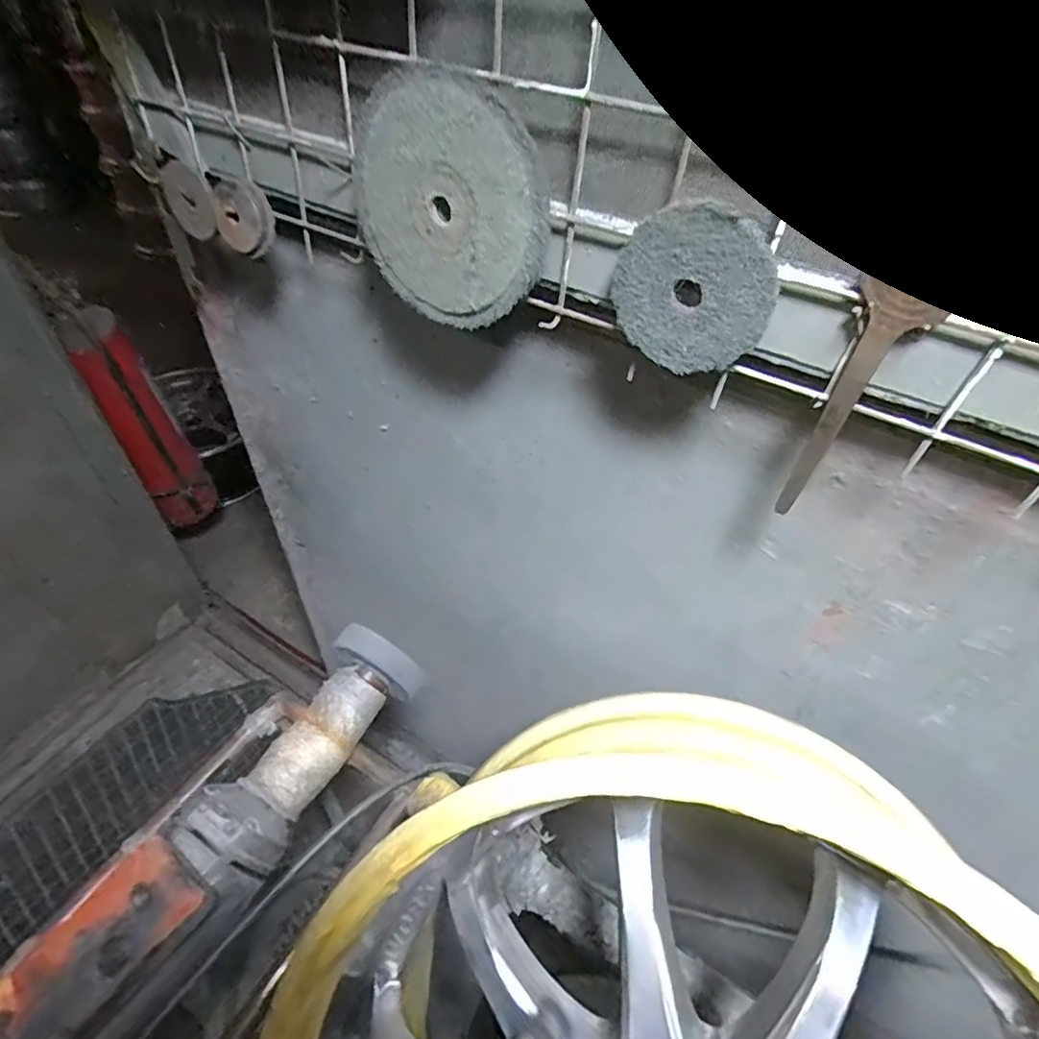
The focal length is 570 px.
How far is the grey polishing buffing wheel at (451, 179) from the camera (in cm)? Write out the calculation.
Endpoints: (451, 67), (451, 326)
True size ≈ 15.4 cm
Size in the image = 326 − 67 = 259 px
Distance = focal length × true size / size in the image = 570 × 15.4 / 259 = 33.9 cm
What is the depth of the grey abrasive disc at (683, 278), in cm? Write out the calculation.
Endpoints: (692, 200), (692, 375)
True size ≈ 9.1 cm
Size in the image = 375 − 200 = 175 px
Distance = focal length × true size / size in the image = 570 × 9.1 / 175 = 29.6 cm
